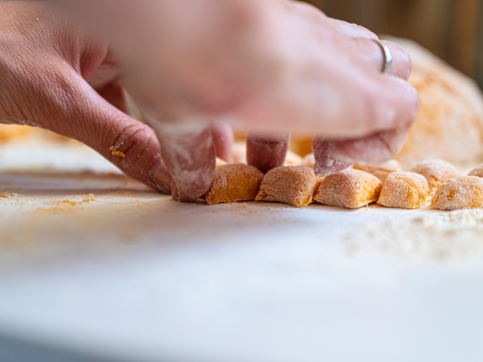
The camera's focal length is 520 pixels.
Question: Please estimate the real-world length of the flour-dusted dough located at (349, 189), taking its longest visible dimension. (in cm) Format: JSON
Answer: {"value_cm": 2.9}

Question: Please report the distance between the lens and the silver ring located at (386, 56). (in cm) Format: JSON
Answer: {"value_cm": 20.4}

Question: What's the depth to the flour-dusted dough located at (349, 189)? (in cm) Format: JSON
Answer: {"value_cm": 22.9}

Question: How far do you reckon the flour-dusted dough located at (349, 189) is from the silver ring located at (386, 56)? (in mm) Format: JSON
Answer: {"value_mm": 59}

